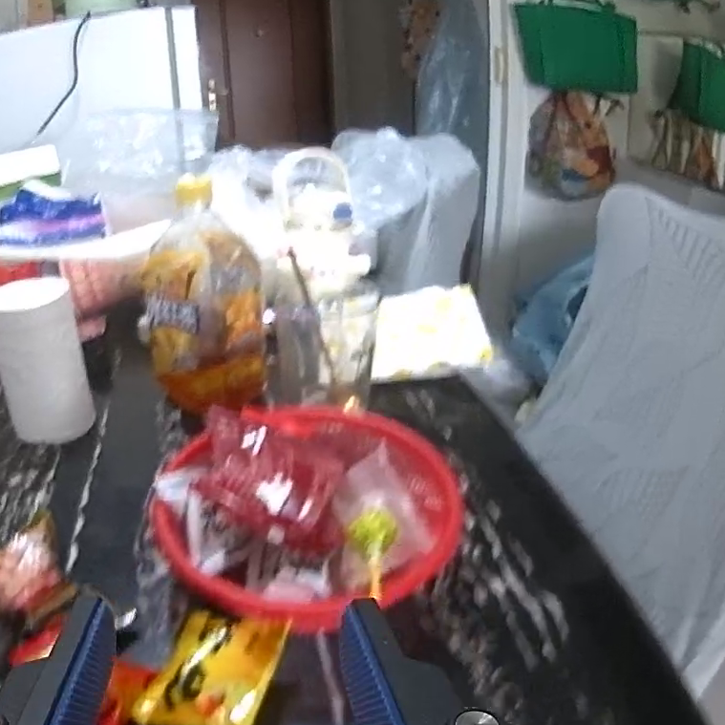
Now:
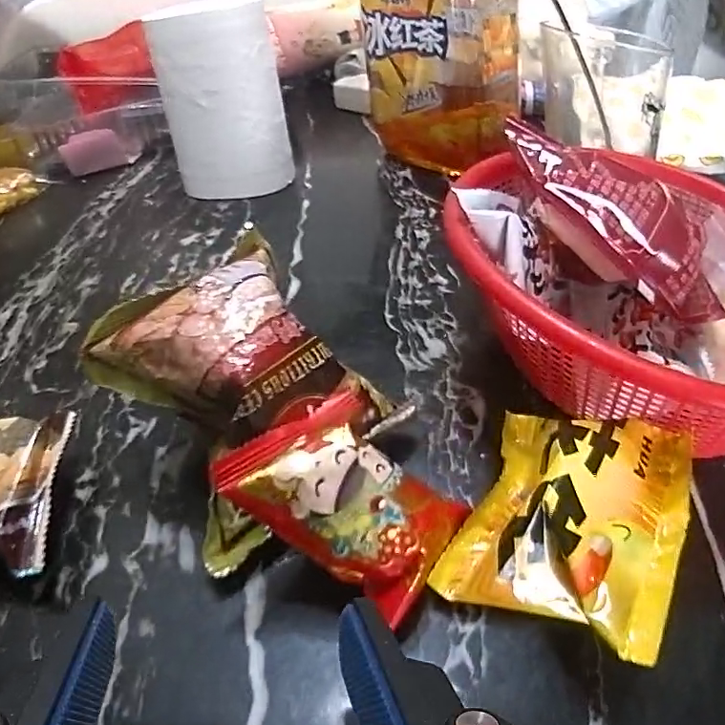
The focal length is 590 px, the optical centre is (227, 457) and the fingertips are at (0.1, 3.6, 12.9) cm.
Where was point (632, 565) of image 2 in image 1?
[238, 701]
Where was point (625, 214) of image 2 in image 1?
[267, 484]
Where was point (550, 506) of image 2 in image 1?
[185, 673]
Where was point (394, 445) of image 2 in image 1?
[123, 638]
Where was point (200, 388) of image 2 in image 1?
[5, 613]
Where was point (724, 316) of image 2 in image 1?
[346, 539]
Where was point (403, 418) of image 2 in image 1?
[128, 622]
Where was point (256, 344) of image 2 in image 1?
[31, 590]
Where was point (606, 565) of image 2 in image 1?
[220, 702]
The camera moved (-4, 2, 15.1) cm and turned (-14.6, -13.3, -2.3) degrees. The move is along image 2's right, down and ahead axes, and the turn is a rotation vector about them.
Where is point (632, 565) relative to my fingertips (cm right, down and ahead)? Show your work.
Same point in image 1: (238, 701)
Lens distortion: too large to triangulate
Depth ≈ 12.1 cm
Right of the camera ≈ 10.2 cm
Down from the camera ≈ 2.7 cm
Offset = (right, down, depth) - fingertips = (10.2, 2.7, 12.1) - (0.1, 3.6, 12.9) = (10.1, -0.9, -0.8) cm
Between the fingers? no
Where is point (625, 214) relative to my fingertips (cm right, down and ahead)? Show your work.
Same point in image 1: (267, 484)
Lens distortion: too large to triangulate
Depth ≈ 14.5 cm
Right of the camera ≈ 12.7 cm
Down from the camera ≈ -7.8 cm
Offset = (right, down, depth) - fingertips = (12.7, -7.8, 14.5) - (0.1, 3.6, 12.9) = (12.6, -11.4, 1.6) cm
Between the fingers? no
